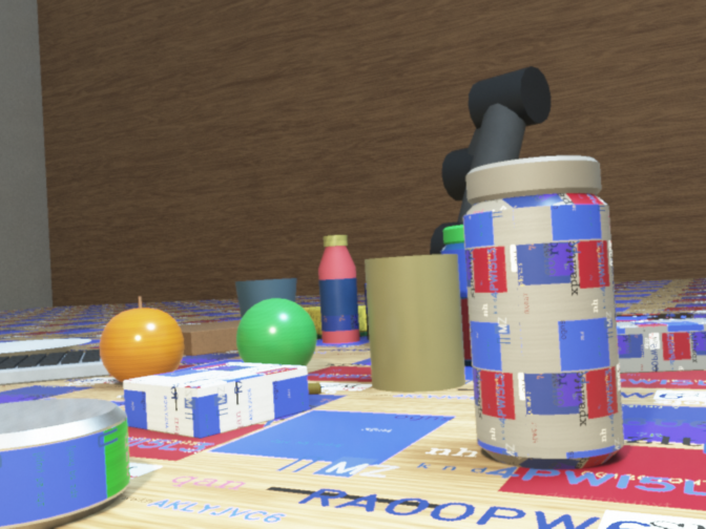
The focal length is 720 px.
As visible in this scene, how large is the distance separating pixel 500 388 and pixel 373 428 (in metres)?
0.108

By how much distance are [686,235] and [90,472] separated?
2.718 metres

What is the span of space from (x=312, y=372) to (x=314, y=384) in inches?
4.89

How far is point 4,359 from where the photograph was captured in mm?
723

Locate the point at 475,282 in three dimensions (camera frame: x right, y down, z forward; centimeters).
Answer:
(5.2, 0.8, 30.9)

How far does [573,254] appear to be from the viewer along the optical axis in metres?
0.289

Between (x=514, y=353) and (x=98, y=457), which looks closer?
(x=98, y=457)

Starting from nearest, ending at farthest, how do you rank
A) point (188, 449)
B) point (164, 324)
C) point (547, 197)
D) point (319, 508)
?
point (319, 508) < point (547, 197) < point (188, 449) < point (164, 324)

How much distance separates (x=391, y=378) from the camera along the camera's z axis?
0.503 meters

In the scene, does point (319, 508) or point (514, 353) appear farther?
point (514, 353)

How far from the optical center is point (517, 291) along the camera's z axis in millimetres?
292

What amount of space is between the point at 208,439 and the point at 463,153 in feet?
2.867

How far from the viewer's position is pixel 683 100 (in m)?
2.644

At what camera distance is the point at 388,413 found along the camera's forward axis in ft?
1.404

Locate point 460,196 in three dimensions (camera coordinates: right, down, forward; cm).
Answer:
(17.6, -11.1, 119.2)

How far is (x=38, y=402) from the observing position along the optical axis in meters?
0.307

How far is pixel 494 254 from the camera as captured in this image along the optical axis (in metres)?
0.298
